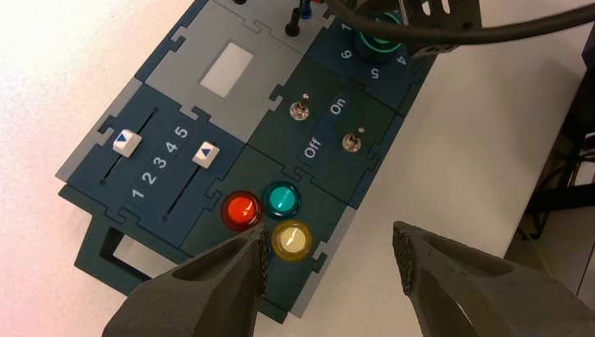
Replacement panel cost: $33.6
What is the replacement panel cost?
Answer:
$33.6
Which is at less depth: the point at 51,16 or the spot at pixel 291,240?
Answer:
the spot at pixel 291,240
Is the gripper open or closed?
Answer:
The gripper is open.
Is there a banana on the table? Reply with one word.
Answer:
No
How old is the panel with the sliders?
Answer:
I can't tell its age from the photo.
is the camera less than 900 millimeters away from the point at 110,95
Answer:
yes
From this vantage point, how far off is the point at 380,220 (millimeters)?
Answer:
393 millimeters
